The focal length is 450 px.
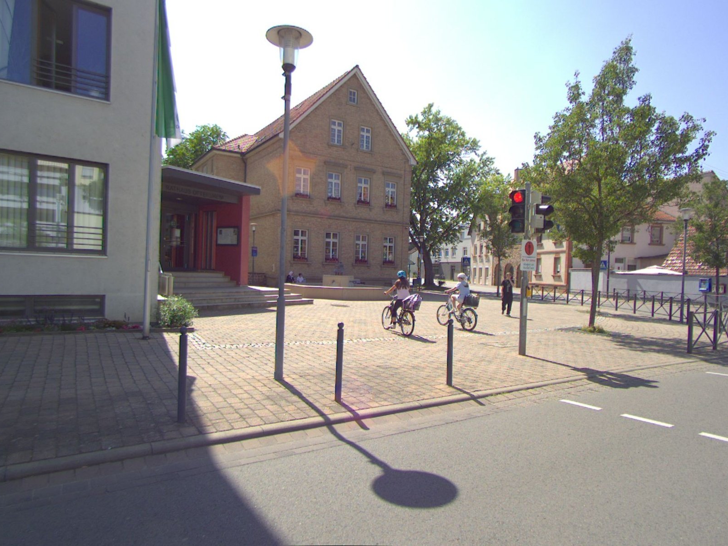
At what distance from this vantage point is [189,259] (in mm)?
19385

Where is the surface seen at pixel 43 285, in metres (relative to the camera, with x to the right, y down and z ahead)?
(-6.63, 0.23, 8.93)

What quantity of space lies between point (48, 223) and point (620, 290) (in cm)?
3919

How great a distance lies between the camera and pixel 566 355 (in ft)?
28.9

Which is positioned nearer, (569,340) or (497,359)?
(497,359)

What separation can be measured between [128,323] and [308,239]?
22388 millimetres

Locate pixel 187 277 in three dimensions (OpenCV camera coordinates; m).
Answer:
(-6.57, 0.17, 16.29)

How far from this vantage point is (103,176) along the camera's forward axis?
9558mm

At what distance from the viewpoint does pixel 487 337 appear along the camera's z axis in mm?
10689

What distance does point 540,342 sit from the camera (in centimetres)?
1023

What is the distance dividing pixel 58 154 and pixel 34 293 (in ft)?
9.31

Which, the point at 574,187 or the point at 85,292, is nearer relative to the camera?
the point at 85,292

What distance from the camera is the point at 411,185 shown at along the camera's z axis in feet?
130

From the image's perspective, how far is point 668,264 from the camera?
38.6m

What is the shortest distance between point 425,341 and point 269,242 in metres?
22.5

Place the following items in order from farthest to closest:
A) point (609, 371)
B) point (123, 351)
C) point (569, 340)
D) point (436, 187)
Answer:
point (436, 187)
point (569, 340)
point (609, 371)
point (123, 351)

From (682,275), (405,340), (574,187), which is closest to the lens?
(405,340)

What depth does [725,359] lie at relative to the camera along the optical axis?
951 centimetres

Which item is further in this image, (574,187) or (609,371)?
(574,187)

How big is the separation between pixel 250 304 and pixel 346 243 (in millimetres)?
18571

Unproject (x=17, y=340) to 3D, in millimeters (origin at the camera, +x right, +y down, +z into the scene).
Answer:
(-5603, 1047, 6956)

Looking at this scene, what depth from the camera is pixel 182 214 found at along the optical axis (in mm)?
18072

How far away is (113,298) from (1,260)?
215 cm
